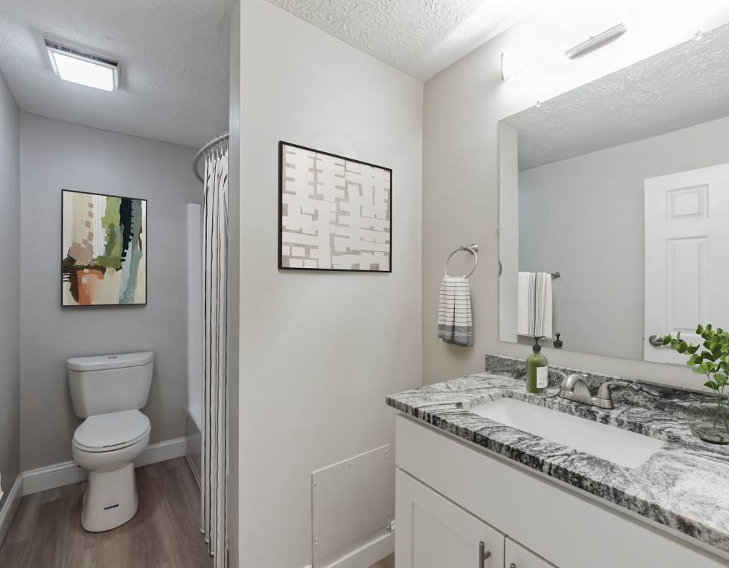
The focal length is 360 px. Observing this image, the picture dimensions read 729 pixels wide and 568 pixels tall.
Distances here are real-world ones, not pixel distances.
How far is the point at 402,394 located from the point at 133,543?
1748 mm

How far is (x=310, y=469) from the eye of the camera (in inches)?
60.4

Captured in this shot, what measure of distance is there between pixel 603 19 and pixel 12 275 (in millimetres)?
3132

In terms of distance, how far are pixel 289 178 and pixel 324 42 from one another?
2.13 ft

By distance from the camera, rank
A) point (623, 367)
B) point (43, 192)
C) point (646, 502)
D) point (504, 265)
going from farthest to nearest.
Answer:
point (43, 192) > point (504, 265) > point (623, 367) > point (646, 502)

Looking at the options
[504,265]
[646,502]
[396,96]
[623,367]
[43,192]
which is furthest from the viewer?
[43,192]

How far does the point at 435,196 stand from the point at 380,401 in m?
1.08

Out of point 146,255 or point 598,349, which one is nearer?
point 598,349

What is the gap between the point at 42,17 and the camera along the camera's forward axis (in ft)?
4.75

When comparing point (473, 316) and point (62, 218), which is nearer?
point (473, 316)

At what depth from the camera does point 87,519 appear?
1959 mm

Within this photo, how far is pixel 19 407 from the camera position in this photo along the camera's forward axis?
2246 mm

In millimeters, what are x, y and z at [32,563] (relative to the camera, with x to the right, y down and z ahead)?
(-1593, 1344, 1715)

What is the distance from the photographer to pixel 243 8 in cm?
133

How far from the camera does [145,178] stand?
2.64 metres

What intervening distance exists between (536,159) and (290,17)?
1.15 m

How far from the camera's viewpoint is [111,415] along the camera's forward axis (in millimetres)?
2330

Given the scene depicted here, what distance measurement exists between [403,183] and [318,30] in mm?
761

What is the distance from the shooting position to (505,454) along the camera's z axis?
874mm

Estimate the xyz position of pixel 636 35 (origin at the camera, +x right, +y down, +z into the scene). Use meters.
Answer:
(0.88, -0.81, 1.16)

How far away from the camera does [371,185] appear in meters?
1.71

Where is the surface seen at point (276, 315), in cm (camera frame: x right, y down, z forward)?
(-35, 13, 144)

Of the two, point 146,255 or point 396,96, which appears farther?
point 146,255
